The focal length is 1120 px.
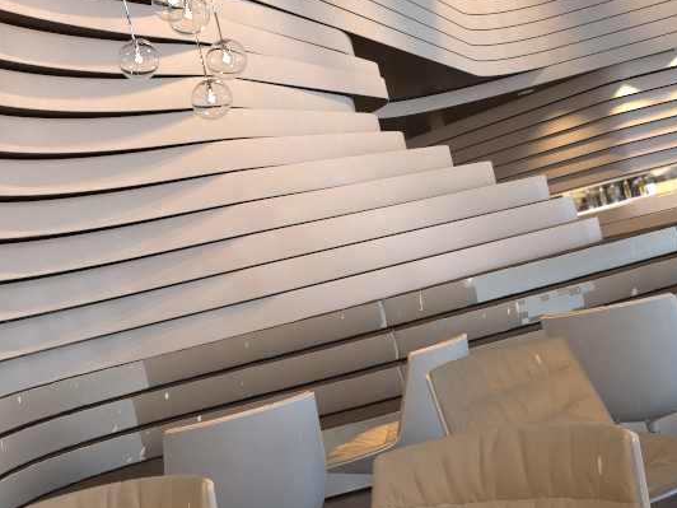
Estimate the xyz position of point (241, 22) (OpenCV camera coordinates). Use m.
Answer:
(-0.59, -1.39, 6.82)

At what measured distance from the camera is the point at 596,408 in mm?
3658

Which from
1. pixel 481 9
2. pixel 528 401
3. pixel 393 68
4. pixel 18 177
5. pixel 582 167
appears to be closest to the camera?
pixel 528 401

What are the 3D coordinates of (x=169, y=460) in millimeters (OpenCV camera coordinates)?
(-542, 665, 3558)

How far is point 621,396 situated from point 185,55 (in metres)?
3.00

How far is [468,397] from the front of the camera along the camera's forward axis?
11.9ft

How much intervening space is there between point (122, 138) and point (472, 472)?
3.91m

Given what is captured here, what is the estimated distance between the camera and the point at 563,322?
14.9 ft

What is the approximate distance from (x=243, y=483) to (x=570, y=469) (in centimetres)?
167

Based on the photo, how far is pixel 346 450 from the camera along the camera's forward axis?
15.8 ft

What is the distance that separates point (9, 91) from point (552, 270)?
357 cm

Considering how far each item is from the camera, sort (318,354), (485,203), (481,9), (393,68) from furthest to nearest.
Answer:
(481,9), (393,68), (485,203), (318,354)

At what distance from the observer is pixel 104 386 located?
19.2 feet

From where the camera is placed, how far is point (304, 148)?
6.89 meters

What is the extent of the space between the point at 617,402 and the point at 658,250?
3130 millimetres

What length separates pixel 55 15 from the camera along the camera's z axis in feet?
16.6

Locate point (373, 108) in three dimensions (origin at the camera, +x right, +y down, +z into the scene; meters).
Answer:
(0.28, -1.19, 9.39)

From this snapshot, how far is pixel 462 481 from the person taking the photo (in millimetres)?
2195

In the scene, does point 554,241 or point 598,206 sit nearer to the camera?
point 554,241

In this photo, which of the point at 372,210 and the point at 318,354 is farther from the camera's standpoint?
the point at 372,210

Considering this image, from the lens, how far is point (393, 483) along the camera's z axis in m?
2.20

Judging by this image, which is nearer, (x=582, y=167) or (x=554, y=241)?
(x=554, y=241)

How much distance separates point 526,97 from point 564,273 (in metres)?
7.94
